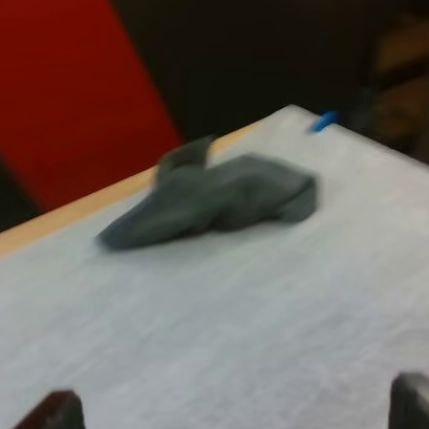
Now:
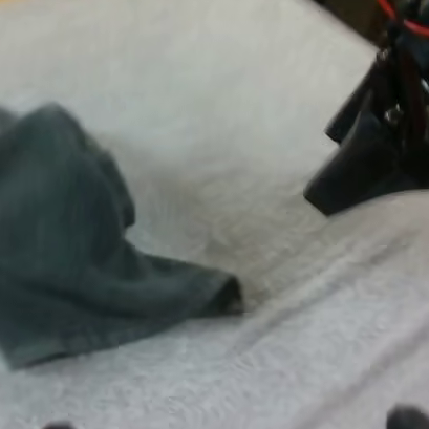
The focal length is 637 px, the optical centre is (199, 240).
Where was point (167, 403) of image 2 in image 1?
out of view
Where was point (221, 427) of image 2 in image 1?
out of view
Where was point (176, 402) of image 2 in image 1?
out of view
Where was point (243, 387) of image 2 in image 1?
out of view
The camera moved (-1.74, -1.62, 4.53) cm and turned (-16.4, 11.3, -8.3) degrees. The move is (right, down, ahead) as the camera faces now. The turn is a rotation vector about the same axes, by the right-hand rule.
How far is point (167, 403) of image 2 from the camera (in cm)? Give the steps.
Match in image 1: out of view, so can't triangulate
Depth ≈ 40.8 cm
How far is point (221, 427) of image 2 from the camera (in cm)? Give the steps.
Match in image 1: out of view, so can't triangulate
Depth ≈ 40.6 cm
